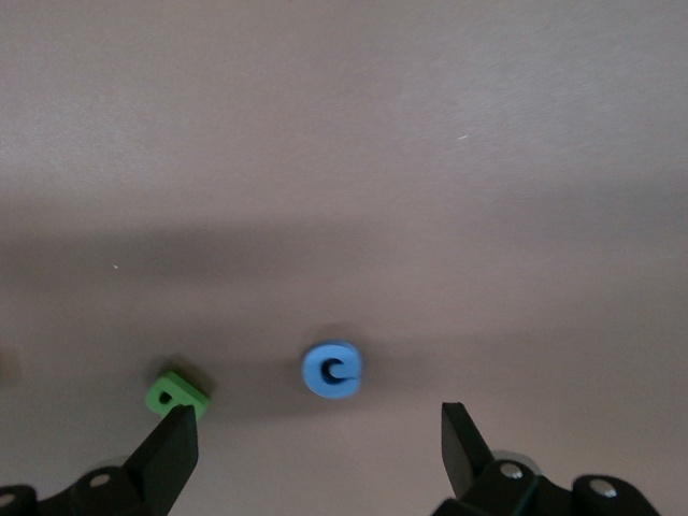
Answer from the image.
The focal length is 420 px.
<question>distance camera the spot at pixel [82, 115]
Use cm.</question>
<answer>Approximately 20.7 centimeters</answer>
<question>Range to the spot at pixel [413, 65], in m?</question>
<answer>Approximately 0.200 meters</answer>
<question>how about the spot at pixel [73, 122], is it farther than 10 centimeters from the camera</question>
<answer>Yes</answer>
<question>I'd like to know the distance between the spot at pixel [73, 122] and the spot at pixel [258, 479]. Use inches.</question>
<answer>Approximately 8.7 inches</answer>
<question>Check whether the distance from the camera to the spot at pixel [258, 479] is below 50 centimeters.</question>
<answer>Yes</answer>
